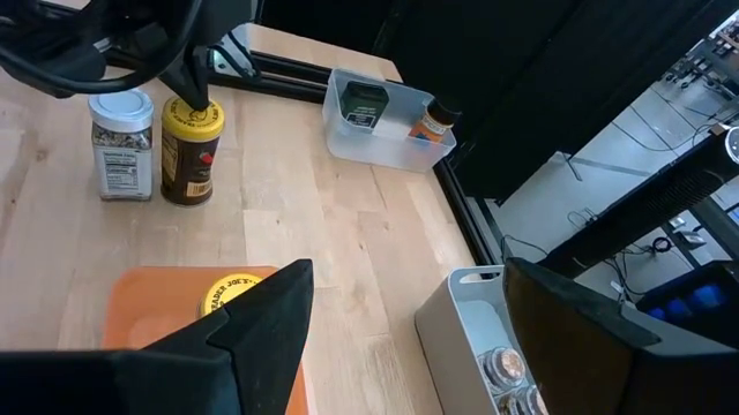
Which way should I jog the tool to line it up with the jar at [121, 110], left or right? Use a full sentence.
Relative to the gripper, the jar at [121, 110] is on the left.

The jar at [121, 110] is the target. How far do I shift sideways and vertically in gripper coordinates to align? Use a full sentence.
In the end effector's frame, pointing the fingers straight at the jar at [121, 110] calls for a shift of 20.8 cm to the left and 2.6 cm up.

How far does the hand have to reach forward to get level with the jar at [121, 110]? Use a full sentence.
Only counting the approach direction, the jar at [121, 110] is forward of the fingertip plane by 20.3 cm.

